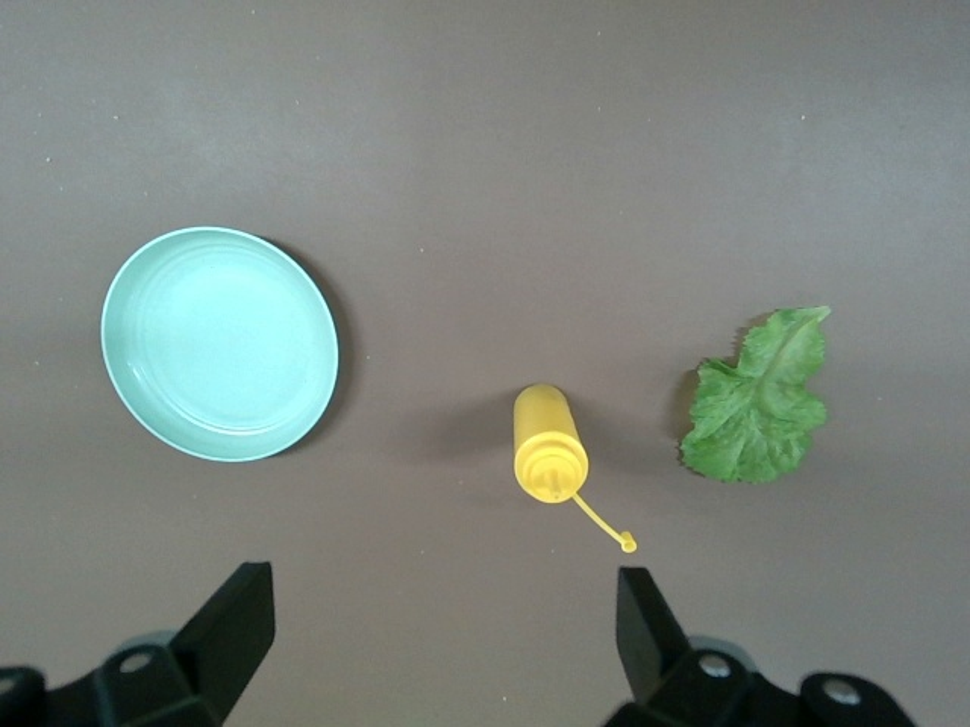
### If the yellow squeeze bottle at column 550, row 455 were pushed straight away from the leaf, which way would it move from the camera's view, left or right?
left

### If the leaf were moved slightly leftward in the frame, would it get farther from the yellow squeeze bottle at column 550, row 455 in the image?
no

